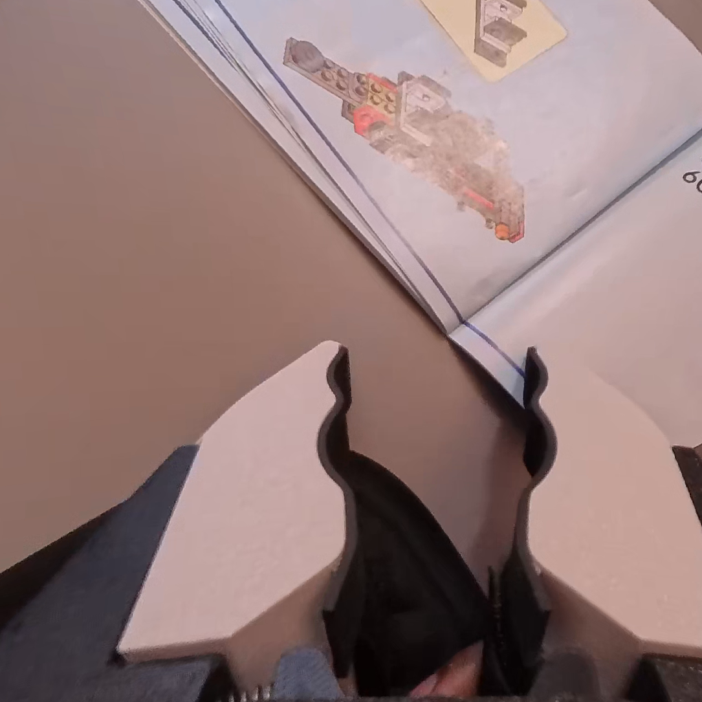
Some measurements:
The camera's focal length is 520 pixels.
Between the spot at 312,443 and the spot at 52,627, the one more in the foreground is the spot at 52,627.
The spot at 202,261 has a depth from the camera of 158 millimetres.
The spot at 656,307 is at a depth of 147 millimetres.
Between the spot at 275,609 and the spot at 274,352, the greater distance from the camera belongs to the spot at 274,352.
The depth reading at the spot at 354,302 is 155 millimetres.
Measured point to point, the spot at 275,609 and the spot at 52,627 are 26 millimetres apart.
